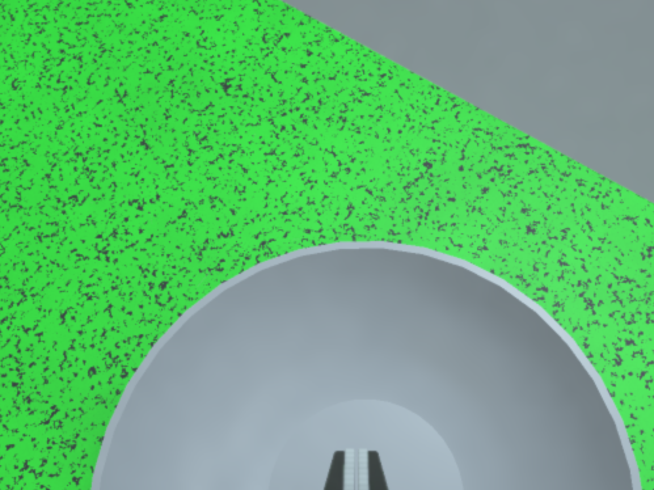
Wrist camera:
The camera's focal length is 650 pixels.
Comparing the point at (185, 426) with the point at (15, 144), the nearer to the camera is the point at (185, 426).
The depth of the point at (51, 343) is 30.4 cm.
Checking the bowl @ (385, 379) against the point at (454, 68), the one with less depth is the bowl @ (385, 379).
The direct distance between the point at (15, 144) and the point at (468, 316) works out to 24.5 cm.
The estimated depth of the point at (468, 316) from the camera is 26.5 cm.
Of the point at (315, 485) and the point at (34, 156), nearest the camera position is the point at (315, 485).
The Euclidean distance from the point at (185, 426) to the bowl @ (385, 379) measures 8.6 cm.
